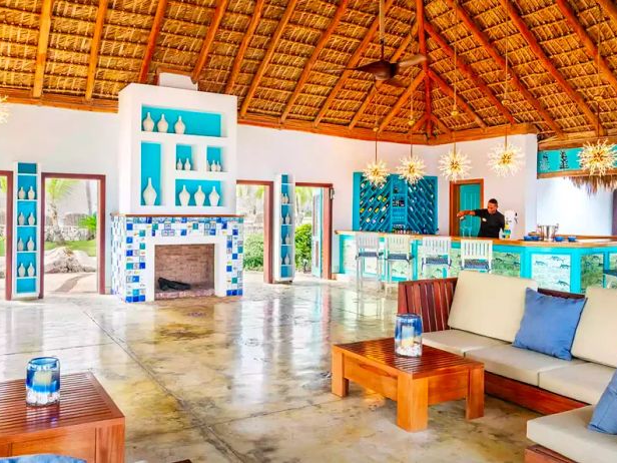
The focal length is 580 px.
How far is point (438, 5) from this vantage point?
948 cm

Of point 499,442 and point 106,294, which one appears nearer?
point 499,442

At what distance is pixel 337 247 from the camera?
11390 mm

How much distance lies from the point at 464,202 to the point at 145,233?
6.73 metres

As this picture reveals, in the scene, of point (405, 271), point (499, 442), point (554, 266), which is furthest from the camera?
point (405, 271)

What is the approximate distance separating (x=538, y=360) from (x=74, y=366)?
11.9ft

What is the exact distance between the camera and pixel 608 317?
362 centimetres

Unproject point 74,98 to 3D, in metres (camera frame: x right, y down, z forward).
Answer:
(-3.57, -2.02, 8.90)

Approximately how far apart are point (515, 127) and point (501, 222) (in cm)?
284

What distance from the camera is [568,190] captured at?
1311 centimetres

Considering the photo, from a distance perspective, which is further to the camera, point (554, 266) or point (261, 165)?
point (261, 165)

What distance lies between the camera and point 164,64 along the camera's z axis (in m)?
9.06

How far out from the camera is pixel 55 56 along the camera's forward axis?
27.5 feet

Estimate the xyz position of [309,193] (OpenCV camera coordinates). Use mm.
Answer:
(13, -973, 15117)

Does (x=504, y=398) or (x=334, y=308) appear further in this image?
(x=334, y=308)

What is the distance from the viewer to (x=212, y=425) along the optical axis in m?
3.55

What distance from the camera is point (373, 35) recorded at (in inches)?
380

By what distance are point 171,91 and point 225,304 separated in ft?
10.7

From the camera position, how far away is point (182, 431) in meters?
3.45

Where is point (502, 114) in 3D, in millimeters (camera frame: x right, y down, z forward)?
(3644, -2194, 10962)

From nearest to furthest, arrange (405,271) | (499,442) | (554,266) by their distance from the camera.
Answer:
(499,442), (554,266), (405,271)

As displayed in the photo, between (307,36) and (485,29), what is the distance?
2.85 metres

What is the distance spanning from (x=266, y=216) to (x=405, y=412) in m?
7.50
